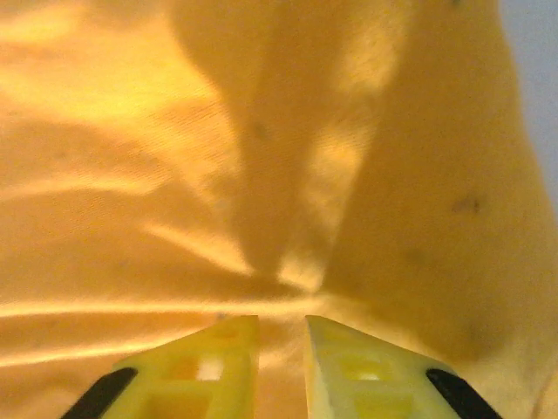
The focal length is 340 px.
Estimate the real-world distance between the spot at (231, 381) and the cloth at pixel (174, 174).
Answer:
0.055 metres
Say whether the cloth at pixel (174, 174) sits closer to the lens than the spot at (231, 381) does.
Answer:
no
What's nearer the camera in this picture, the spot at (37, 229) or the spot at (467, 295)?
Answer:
the spot at (467, 295)
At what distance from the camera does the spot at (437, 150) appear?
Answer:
0.077 metres
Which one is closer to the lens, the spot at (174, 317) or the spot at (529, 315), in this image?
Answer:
the spot at (529, 315)
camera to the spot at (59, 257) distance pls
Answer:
0.111 metres
